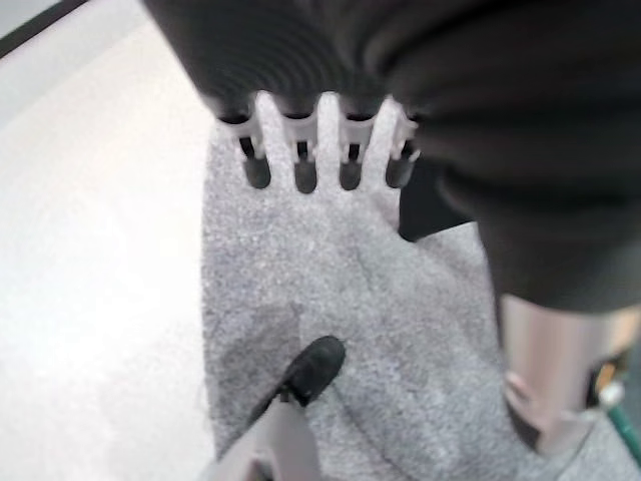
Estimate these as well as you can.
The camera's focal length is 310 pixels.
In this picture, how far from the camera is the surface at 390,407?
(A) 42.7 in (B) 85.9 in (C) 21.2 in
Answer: (C)
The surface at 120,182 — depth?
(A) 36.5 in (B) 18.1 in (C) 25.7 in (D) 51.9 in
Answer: (C)
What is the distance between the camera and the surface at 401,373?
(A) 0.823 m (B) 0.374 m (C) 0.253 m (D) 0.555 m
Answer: (D)
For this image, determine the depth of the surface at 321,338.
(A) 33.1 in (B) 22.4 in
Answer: (B)
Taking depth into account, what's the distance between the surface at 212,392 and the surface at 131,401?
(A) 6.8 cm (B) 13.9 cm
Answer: (B)
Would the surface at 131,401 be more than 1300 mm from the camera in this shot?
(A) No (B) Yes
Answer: (A)
